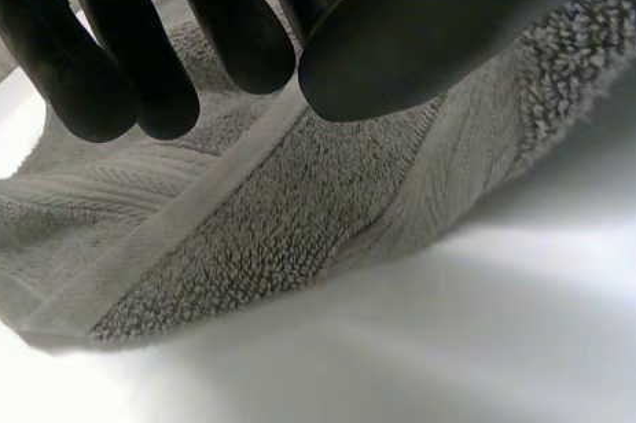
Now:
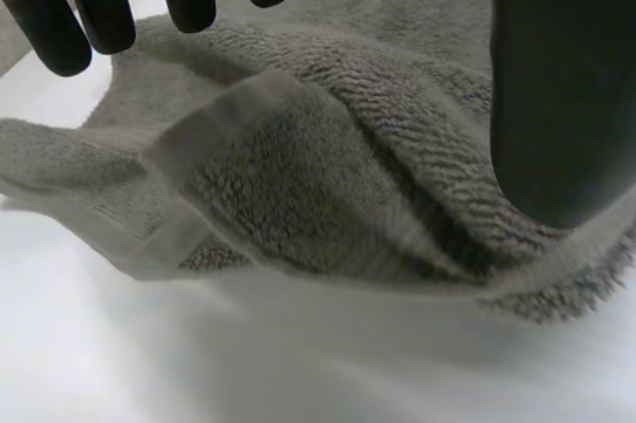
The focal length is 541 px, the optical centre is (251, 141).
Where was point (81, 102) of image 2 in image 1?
[18, 152]
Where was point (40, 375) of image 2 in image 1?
out of view
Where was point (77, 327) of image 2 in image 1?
out of view
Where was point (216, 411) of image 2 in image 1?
out of view
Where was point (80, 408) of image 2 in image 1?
out of view
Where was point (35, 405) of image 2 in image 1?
out of view
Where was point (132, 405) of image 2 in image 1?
out of view
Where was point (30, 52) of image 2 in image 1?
out of view
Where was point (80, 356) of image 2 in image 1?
out of view
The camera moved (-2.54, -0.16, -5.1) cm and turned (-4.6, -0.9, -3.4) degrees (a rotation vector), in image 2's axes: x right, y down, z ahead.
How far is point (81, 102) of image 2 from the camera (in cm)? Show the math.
Match in image 1: (18, 152)
Lens distortion: small
Without the rotation = (18, 152) rotated by (4.6, 0.9, 3.4) degrees = (28, 95)
Shift in x = 28 - 81 = -53 px
Pixels from centre = 28 - 251 = -223 px
Depth = (focal length × move right - pixels from centre × move ahead) / shift = (541 × (-2.54) - (-223) × (-5.1)) / (-53) = (-1374.14 - 1137.3) / (-53) = -2511.44 / (-53) = 47.4 cm
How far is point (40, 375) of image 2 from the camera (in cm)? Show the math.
Match in image 1: out of view, so can't triangulate
Estimated depth ≈ 24.1 cm
